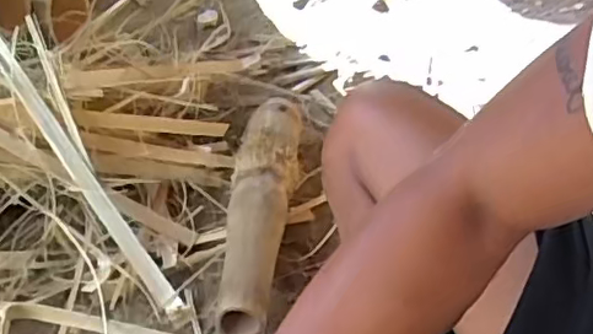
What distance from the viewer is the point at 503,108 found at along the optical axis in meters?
0.375

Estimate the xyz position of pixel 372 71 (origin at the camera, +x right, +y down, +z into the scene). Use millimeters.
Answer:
(145, -181, 1311)

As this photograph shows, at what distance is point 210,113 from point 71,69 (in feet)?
0.749

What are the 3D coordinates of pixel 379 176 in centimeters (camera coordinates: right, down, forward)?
(7.4, 0.8, 61.8)

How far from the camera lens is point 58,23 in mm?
997

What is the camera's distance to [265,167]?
0.949m

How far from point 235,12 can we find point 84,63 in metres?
0.648

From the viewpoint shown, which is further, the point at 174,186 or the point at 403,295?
the point at 174,186

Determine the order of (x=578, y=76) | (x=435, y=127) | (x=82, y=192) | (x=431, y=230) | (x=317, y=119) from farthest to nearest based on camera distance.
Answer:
(x=317, y=119), (x=82, y=192), (x=435, y=127), (x=431, y=230), (x=578, y=76)

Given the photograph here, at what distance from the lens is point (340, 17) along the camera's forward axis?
1.518m

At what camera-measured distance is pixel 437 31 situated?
1.456m

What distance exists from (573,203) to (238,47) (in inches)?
45.43

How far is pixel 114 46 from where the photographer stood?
102.3 cm

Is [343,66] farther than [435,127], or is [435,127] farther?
[343,66]

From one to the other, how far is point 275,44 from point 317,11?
19.1 cm

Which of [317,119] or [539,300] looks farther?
[317,119]

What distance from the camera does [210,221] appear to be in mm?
983

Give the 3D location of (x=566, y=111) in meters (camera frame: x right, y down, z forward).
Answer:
(0.127, -0.026, 0.325)

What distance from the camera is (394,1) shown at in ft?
5.231

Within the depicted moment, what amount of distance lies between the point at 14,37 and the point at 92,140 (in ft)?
0.571

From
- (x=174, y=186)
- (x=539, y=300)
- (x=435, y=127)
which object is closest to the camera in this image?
(x=539, y=300)

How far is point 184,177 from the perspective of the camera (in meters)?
1.009

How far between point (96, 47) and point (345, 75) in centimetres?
48.6
